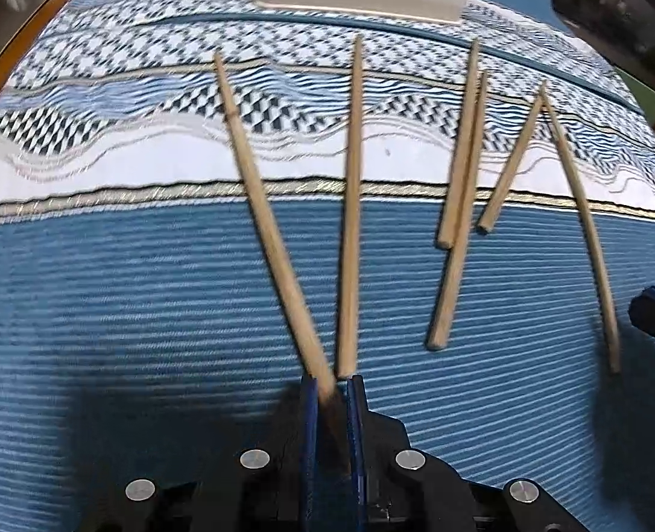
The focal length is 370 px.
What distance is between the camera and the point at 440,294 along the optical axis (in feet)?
0.52

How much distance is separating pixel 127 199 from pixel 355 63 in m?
0.17

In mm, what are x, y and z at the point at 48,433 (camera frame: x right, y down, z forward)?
(-109, 63, 103)

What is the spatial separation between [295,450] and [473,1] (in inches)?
19.50

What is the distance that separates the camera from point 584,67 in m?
0.33

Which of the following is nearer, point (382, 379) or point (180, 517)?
point (180, 517)

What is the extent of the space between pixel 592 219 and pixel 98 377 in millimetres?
295

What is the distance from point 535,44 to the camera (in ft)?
1.06

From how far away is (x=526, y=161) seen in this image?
0.710 ft

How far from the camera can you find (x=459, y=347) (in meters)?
0.15

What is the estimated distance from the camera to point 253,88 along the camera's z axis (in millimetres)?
194

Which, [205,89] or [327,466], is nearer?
[327,466]

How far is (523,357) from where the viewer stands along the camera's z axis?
0.505 ft

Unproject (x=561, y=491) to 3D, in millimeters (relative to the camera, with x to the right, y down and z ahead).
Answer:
(112, 105, 126)

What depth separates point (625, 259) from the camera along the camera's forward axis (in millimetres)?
202

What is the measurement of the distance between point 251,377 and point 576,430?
0.16 metres

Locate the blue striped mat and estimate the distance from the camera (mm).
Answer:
(116, 324), 128 mm

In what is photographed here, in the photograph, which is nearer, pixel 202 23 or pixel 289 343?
pixel 289 343
